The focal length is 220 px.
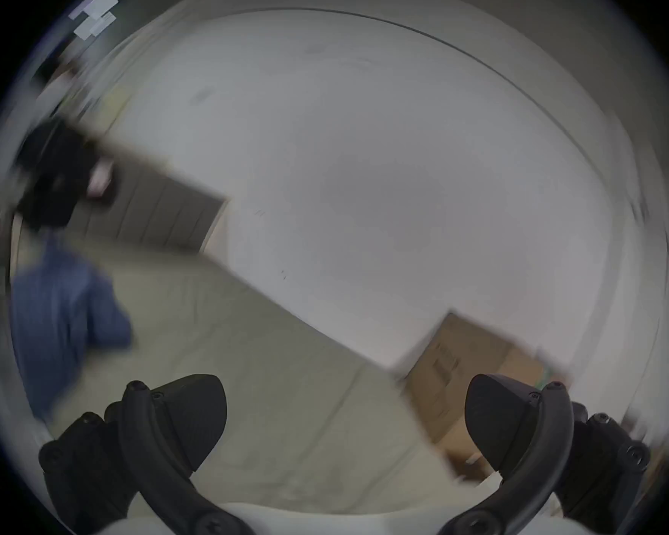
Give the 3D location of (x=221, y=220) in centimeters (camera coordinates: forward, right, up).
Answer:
(127.3, -73.7, 31.0)

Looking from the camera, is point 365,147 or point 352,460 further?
point 365,147

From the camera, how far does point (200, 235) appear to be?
1.12 meters

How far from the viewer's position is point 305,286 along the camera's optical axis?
1.21 meters

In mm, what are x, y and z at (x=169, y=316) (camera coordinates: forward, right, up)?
(537, -518, -147)

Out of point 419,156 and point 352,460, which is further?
point 419,156

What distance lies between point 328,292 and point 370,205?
0.54 m

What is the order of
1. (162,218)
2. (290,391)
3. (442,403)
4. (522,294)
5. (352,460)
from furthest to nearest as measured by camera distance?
1. (522,294)
2. (162,218)
3. (442,403)
4. (290,391)
5. (352,460)

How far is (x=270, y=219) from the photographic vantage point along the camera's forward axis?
1231 mm

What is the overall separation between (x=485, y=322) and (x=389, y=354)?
24.48 inches

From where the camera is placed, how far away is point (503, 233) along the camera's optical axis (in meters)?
1.04

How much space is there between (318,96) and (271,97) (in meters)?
0.37

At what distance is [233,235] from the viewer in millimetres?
1263

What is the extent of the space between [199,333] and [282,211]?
852 mm

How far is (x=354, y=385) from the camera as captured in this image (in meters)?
0.75

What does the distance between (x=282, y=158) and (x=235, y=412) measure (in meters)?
1.32

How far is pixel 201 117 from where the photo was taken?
4.348ft

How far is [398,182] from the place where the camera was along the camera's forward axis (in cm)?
113.5

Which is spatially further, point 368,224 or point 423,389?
point 368,224

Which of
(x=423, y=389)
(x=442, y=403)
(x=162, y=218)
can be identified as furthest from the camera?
(x=423, y=389)

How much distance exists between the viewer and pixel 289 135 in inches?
48.01

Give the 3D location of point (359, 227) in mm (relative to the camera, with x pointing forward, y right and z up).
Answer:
(1167, 135, 219)

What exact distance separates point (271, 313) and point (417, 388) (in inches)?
33.56
